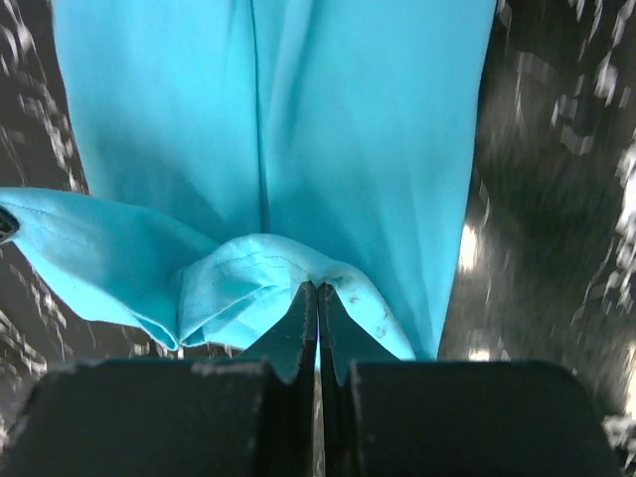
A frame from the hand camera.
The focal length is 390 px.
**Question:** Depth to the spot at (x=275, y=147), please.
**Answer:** 0.187 metres

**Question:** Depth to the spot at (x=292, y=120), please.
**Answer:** 0.180 metres

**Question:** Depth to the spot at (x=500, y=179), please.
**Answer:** 0.178 metres

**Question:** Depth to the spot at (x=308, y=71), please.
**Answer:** 0.170 metres

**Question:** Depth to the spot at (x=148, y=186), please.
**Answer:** 0.217 metres

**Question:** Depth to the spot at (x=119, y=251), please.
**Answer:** 0.172 metres

